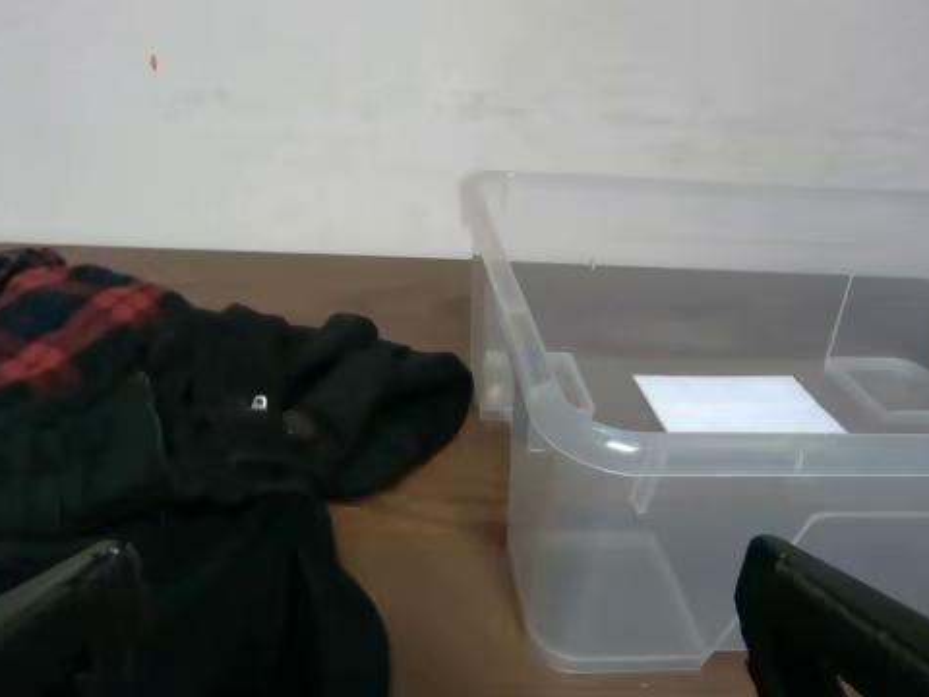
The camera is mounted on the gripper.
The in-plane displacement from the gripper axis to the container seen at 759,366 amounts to 24.4 cm right and 14.0 cm down.
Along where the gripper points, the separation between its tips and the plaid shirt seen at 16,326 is 28.2 cm.
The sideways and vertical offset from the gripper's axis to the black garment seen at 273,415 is 7.1 cm left and 8.5 cm down.
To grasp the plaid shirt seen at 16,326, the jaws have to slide left.
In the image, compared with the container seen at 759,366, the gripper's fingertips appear lower.
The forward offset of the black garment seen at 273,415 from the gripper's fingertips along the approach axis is 18.0 cm.
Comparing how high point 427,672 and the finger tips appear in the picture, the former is lower.
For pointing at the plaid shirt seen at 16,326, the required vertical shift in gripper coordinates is down.
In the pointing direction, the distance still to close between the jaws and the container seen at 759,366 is 33.5 cm.
